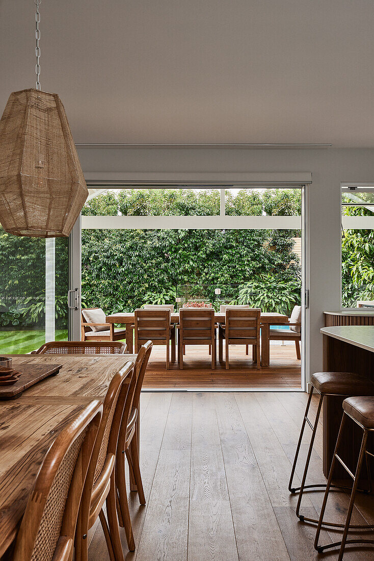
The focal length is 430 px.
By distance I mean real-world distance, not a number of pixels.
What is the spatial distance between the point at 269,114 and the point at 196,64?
1136mm

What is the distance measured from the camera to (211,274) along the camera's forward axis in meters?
9.10

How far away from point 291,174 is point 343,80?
156cm

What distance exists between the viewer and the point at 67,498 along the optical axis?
3.20 ft

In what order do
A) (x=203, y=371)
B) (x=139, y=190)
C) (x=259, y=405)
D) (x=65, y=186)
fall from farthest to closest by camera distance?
1. (x=139, y=190)
2. (x=203, y=371)
3. (x=259, y=405)
4. (x=65, y=186)

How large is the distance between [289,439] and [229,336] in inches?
111

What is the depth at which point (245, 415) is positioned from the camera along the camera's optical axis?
382 centimetres

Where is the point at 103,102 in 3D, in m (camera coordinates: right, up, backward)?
(-0.72, 1.52, -3.67)

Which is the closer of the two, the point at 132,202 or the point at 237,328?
the point at 237,328

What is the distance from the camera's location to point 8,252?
3818 millimetres

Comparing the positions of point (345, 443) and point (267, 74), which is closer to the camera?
point (345, 443)

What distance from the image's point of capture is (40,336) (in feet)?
14.2

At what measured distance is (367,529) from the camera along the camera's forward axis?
2.04 m

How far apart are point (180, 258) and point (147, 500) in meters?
6.97

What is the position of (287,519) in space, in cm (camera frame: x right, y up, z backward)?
(50, -118, -213)

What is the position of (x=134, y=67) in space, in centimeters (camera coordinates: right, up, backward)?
(-37, 152, -306)

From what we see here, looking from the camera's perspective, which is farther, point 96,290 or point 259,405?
point 96,290

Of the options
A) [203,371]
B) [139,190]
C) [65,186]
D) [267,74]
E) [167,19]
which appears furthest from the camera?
[139,190]

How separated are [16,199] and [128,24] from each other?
143 cm

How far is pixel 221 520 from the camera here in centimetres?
212

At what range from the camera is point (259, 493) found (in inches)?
94.4

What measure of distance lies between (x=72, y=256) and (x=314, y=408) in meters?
2.99

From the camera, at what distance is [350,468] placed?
8.55 ft
